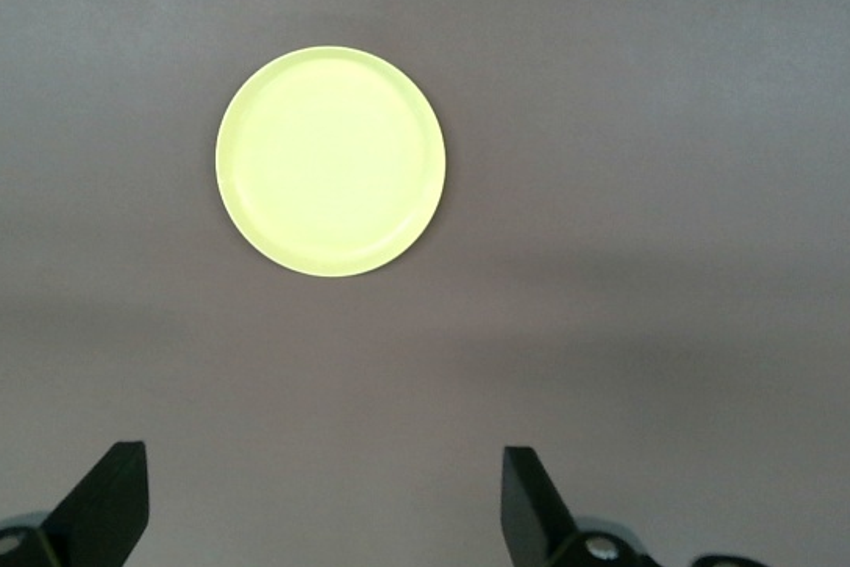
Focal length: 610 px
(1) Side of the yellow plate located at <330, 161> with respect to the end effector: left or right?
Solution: left
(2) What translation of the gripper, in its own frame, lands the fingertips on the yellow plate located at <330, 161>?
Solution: 2.0 cm left / 8.6 cm up / 35.1 cm forward.
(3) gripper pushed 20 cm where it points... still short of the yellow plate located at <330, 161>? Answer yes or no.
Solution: Yes.
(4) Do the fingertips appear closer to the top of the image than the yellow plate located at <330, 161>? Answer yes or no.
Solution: No.
